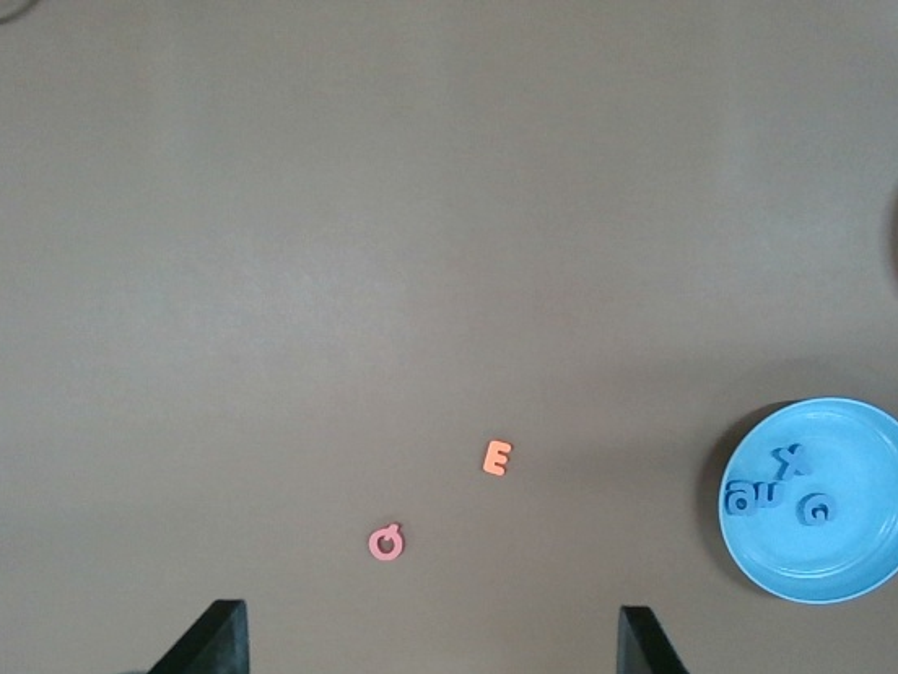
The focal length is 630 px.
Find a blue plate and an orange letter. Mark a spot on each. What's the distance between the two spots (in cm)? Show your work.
Blue plate: at (823, 503), depth ~ 60.3 cm
Orange letter: at (495, 459), depth ~ 60.9 cm
Offset in the image plane ~ 31.9 cm
Depth offset = 60.9 - 60.3 = 0.6 cm
Straight-line distance = sqrt(offset in the image plane**2 + depth offset**2) = sqrt(31.9**2 + 0.6**2) = 31.9 cm
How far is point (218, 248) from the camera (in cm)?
60.1
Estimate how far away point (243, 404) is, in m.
0.616
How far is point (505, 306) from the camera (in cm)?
60.1
